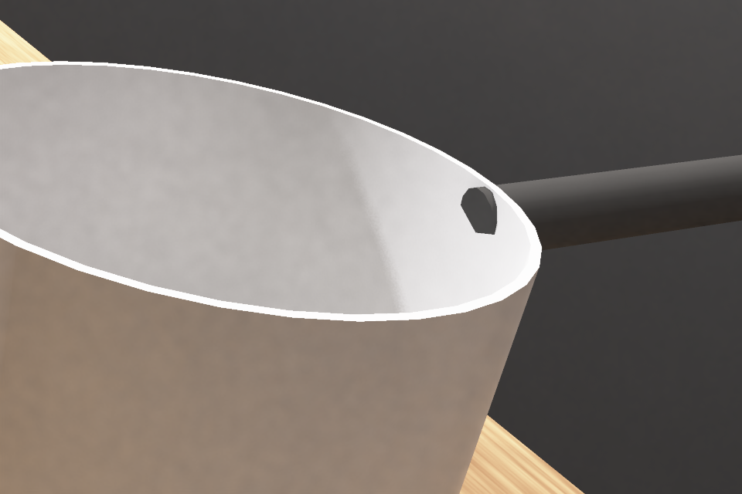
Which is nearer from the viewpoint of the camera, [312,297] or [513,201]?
[513,201]

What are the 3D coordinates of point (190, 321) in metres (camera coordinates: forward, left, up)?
(0.245, 0.036, -0.015)

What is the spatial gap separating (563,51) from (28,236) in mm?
509

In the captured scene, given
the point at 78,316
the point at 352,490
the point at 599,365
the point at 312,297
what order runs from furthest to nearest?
the point at 599,365 > the point at 312,297 > the point at 352,490 > the point at 78,316

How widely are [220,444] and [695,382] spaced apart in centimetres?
54.3

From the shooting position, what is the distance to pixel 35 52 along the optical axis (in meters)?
0.708

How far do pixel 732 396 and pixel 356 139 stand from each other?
41.7 centimetres

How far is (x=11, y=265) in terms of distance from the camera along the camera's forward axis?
249mm

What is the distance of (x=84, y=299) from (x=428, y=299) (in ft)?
0.520

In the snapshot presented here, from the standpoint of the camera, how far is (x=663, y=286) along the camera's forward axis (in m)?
0.762

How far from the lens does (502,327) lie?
29.2cm

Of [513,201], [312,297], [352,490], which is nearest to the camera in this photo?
[352,490]

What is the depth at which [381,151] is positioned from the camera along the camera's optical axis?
392mm

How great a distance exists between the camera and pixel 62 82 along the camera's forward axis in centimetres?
37.2

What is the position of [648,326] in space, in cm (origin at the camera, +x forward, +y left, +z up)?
(77.3, -17.7, -5.0)

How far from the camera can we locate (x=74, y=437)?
0.847 feet

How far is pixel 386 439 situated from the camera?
274 mm

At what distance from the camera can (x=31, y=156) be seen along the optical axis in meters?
0.374

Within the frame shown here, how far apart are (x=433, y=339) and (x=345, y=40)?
0.757 meters

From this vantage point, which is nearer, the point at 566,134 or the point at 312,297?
the point at 312,297

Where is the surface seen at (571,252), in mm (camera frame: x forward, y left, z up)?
(820, -135, -3)
